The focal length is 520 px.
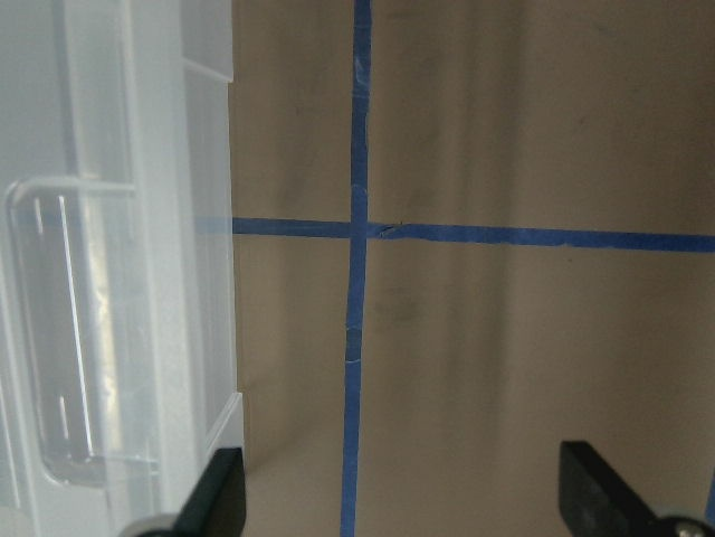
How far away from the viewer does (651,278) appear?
0.30 m

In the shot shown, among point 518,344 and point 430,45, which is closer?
point 430,45

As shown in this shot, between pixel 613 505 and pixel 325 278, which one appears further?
pixel 325 278

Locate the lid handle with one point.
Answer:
[67,337]

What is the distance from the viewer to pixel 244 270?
32.0cm

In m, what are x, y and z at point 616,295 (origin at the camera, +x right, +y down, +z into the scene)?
(0.152, 0.016, 0.308)

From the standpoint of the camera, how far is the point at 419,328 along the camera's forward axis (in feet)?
1.05

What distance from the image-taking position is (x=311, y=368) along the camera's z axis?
1.088 ft

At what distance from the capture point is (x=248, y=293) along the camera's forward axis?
0.32 metres

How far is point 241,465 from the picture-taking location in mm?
144

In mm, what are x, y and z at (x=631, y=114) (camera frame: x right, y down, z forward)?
(150, -85, 286)

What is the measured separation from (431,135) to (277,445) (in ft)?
0.72

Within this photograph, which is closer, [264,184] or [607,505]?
[607,505]

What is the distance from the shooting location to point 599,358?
31.7 cm

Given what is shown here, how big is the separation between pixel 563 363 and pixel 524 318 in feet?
0.12

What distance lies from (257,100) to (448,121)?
0.360 ft

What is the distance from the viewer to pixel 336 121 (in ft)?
0.98

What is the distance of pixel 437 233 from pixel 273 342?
4.86 inches
